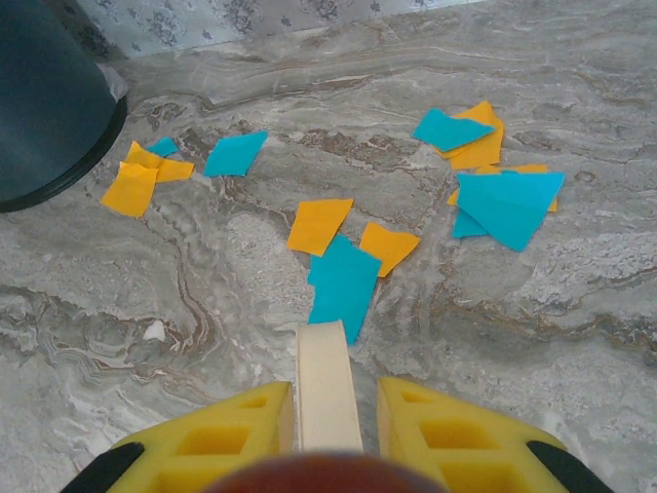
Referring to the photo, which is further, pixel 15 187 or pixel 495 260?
pixel 15 187

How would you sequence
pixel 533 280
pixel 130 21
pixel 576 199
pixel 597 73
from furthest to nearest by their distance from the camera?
pixel 130 21 → pixel 597 73 → pixel 576 199 → pixel 533 280

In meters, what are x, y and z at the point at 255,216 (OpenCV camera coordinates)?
(-0.071, -0.029, 0.379)

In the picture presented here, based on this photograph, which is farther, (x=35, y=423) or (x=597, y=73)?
(x=597, y=73)

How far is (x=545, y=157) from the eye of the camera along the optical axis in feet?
1.098

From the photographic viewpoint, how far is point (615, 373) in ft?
0.804

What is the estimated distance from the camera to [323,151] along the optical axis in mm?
401

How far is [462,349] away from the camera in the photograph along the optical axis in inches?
10.79

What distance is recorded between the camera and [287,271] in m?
0.340

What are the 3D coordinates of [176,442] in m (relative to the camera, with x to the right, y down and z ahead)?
(-0.025, 0.032, 0.066)

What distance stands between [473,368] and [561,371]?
5.3cm

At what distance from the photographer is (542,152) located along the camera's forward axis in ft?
1.107

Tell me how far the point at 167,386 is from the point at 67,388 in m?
0.097

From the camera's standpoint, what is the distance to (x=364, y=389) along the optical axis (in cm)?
27.6

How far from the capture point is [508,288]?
28.8 centimetres

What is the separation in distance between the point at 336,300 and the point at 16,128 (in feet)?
1.248

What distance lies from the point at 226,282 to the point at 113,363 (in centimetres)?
11.5
